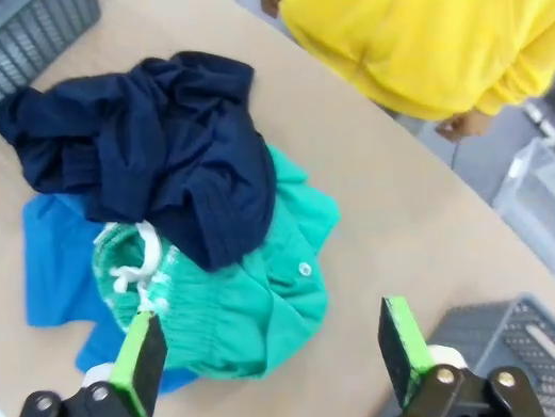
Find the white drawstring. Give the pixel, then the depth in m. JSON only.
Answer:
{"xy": [151, 242], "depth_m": 0.320}

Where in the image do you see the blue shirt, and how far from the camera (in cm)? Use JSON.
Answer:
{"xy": [52, 269], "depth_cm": 37.3}

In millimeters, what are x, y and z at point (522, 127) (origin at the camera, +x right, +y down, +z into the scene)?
(1180, -399, 1589)

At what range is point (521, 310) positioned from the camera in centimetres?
33.6

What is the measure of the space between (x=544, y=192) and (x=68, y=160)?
184.5 cm

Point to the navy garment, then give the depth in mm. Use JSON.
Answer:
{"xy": [164, 153], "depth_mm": 328}

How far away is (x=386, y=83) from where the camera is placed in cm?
56.5

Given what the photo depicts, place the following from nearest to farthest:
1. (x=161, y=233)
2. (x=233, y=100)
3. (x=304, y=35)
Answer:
(x=161, y=233), (x=233, y=100), (x=304, y=35)

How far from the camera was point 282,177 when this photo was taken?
35.1 cm

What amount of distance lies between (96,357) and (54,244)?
130mm

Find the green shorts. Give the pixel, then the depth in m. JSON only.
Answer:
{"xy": [259, 302], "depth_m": 0.299}

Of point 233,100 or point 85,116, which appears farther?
point 233,100

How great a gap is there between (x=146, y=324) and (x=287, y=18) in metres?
0.604

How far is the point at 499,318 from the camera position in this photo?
312mm

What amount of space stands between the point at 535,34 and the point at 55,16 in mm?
602

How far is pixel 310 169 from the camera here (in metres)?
0.443

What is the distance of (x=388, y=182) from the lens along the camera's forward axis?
0.451 meters

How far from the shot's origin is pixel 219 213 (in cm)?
29.7

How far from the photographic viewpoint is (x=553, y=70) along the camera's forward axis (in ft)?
1.398

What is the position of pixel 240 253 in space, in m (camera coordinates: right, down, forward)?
(-0.029, 0.035, 0.301)

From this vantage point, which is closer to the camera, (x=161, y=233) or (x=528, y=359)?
(x=161, y=233)
